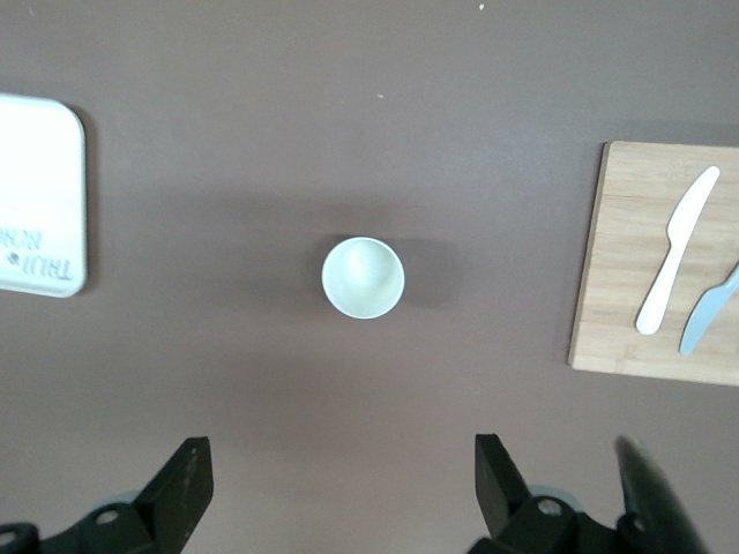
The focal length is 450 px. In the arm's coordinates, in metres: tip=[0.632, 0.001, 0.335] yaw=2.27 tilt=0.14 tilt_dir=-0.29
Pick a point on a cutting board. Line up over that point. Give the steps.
Cutting board: at (644, 179)
Going straight down, the gripper lands at: (392, 283)
Gap right in the picture ~ 0.247 m
Gap up in the picture ~ 0.098 m
Picture right, in the arm's axes = (cos(yaw), sin(yaw)) = (cos(2.27), sin(2.27)) = (-0.644, 0.765)
Picture up, in the arm's axes = (-sin(yaw), cos(yaw)) = (-0.765, -0.644)
Move = gap right * picture right + gap up * picture up = 0.247 * (-0.644, 0.765) + 0.098 * (-0.765, -0.644) = (-0.234, 0.126) m
Target = tip + move = (0.632, 0.001) + (-0.234, 0.126) = (0.398, 0.127) m
Length of the move = sqrt((-0.234)**2 + 0.126**2) = 0.266 m
Lined up before the move (within 0.02 m)? 0.266 >= 0.02, so no
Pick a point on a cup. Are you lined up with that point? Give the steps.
Cup: at (363, 276)
Going straight down, the gripper lands at: (392, 283)
Gap right in the picture ~ -0.032 m
Gap up in the picture ~ 0.002 m
Picture right, in the arm's axes = (cos(yaw), sin(yaw)) = (cos(2.27), sin(2.27)) = (-0.644, 0.765)
Picture up, in the arm's axes = (-sin(yaw), cos(yaw)) = (-0.765, -0.644)
Move = gap right * picture right + gap up * picture up = -0.032 * (-0.644, 0.765) + 0.002 * (-0.765, -0.644) = (0.019, -0.026) m
Target = tip + move = (0.632, 0.001) + (0.019, -0.026) = (0.651, -0.025) m
Length of the move = sqrt(0.019**2 + (-0.026)**2) = 0.032 m
Lined up (within 0.02 m)? 0.032 >= 0.02, so no
